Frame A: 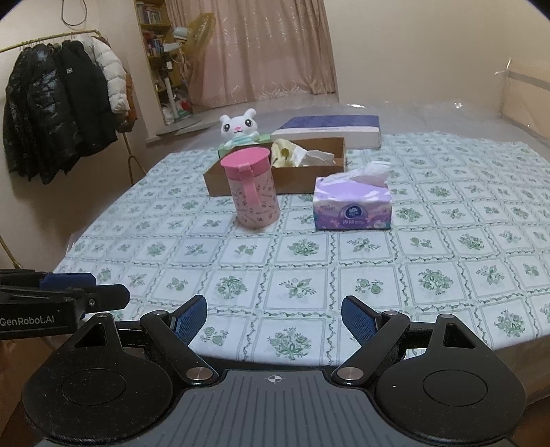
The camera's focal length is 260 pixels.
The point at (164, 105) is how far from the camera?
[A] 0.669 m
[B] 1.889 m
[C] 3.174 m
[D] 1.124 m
B
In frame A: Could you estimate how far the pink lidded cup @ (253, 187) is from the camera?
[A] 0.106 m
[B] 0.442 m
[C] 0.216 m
B
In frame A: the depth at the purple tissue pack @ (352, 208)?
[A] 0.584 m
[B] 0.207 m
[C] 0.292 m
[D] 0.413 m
D
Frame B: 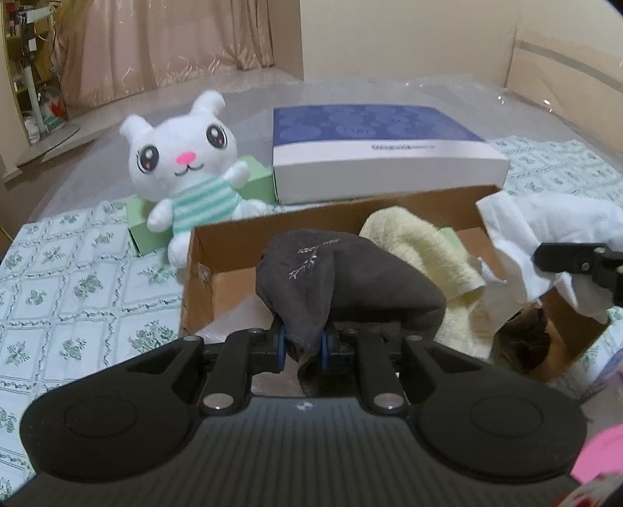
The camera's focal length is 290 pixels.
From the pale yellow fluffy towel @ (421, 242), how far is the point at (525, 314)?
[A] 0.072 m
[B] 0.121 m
B
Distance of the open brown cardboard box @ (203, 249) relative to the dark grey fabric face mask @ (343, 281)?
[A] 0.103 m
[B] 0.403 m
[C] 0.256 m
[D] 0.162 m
D
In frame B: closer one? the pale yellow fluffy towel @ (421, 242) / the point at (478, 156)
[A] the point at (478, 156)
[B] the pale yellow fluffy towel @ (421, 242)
B
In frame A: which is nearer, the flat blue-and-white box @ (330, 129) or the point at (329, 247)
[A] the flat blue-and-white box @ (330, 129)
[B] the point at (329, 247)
B
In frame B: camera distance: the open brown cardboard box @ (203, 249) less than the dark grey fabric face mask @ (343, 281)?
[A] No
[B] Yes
A
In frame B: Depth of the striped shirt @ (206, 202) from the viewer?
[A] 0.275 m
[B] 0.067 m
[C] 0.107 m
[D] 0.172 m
A
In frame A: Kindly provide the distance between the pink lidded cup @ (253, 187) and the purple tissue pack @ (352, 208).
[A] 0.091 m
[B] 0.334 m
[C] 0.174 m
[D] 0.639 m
C
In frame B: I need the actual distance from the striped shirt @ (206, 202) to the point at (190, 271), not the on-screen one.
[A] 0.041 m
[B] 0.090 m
B
